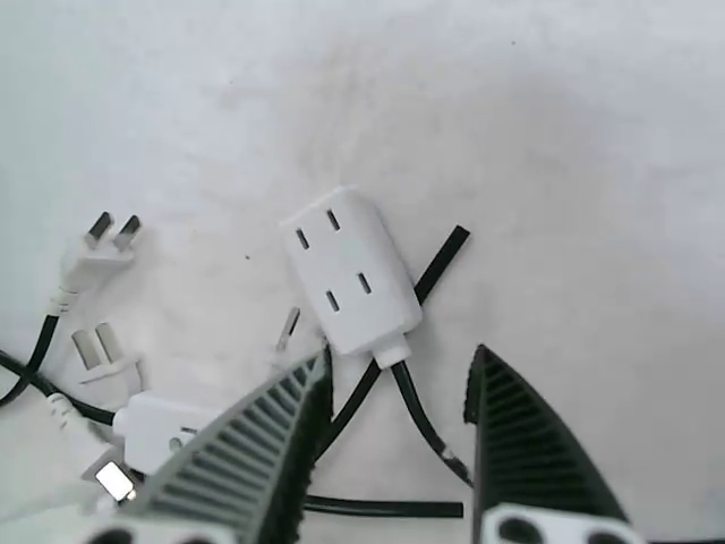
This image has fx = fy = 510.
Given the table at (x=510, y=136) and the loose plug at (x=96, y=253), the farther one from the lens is the loose plug.
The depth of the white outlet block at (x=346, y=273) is 0.166 meters.
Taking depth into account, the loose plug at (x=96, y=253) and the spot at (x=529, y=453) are 0.160 meters apart.
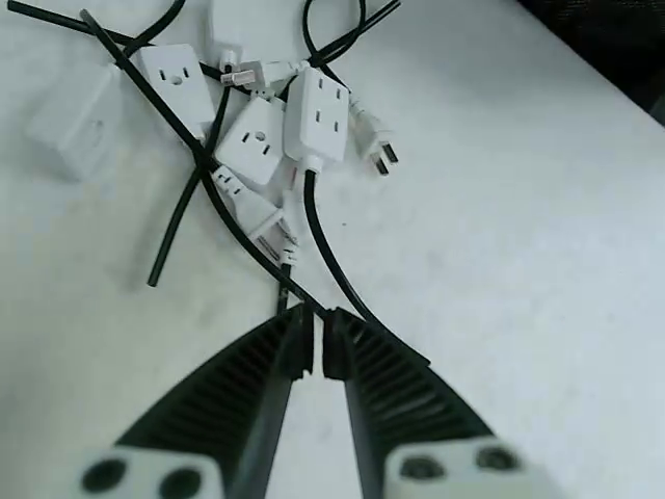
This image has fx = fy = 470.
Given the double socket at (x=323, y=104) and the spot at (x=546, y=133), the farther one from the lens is the spot at (x=546, y=133).
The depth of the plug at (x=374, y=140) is 0.288 meters.
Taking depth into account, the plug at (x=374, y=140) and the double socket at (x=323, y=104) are 0.039 meters apart.
